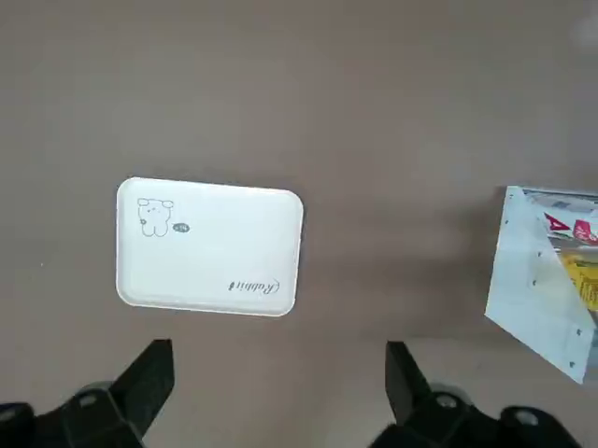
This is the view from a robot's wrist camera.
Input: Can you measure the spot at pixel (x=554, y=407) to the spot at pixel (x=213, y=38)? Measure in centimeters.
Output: About 90.5 cm
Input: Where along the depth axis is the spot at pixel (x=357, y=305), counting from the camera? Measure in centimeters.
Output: About 64.5 cm
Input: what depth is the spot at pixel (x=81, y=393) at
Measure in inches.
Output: About 4.1 in
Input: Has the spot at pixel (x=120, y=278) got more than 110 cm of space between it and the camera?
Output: Nope
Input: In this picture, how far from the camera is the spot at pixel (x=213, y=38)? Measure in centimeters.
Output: About 57.0 cm
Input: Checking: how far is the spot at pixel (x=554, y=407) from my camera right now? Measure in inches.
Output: About 27.1 in
